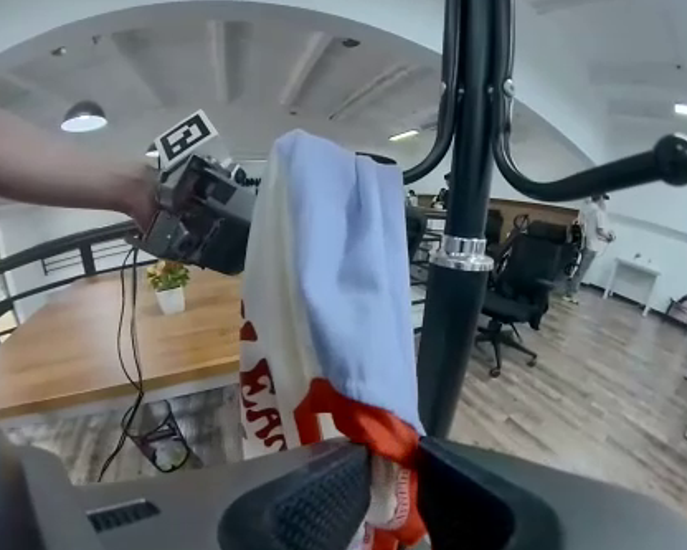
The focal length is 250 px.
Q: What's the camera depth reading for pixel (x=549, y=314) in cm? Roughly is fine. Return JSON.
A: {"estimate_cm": 223}
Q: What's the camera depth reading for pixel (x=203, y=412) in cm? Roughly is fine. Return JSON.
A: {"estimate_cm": 119}
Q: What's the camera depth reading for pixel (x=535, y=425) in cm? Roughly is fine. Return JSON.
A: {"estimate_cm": 91}
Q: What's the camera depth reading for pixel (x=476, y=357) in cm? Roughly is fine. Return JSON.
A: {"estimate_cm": 157}
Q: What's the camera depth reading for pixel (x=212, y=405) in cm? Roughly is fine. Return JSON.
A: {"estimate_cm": 124}
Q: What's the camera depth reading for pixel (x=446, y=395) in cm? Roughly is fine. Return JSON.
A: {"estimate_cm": 20}
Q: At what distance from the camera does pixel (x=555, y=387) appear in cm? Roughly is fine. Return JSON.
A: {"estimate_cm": 115}
